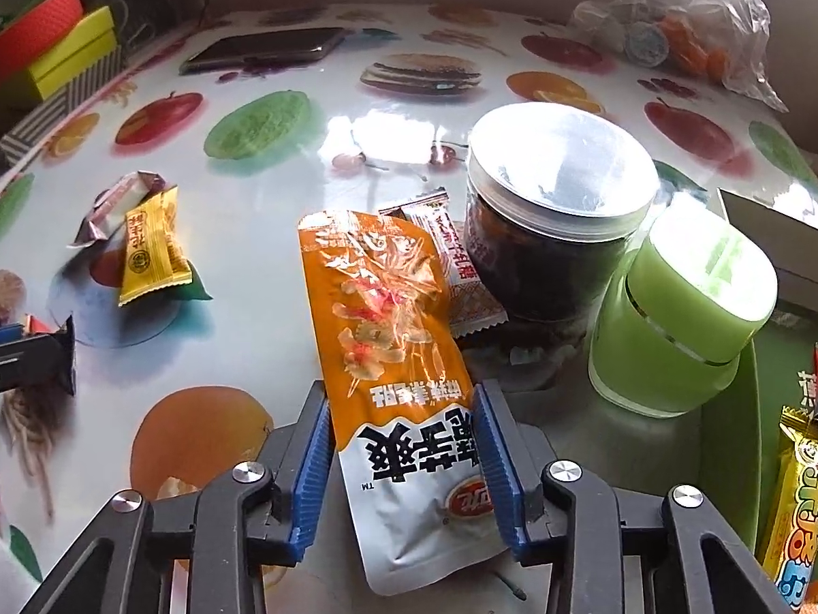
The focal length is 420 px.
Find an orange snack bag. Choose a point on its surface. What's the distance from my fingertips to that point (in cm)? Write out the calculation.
Where the fingertips would meet: pixel (404, 398), depth: about 12.9 cm
Orange snack bag: pixel (397, 386), depth: about 11.4 cm
Forward = object depth - fingertip depth = 11.4 - 12.9 = -1.5 cm
Right of the fingertips: about -0.2 cm
Down from the fingertips: about -0.8 cm
Distance = sqrt(forward^2 + right^2 + down^2) = sqrt((-1.5)^2 + (-0.2)^2 + (-0.8)^2) = 1.7 cm
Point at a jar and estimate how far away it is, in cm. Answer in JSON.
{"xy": [560, 186], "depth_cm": 12.3}
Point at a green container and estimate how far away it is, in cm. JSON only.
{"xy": [681, 309], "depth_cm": 9.5}
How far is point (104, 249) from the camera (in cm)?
20.1
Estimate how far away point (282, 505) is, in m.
0.072
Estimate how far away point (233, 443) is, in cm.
13.6
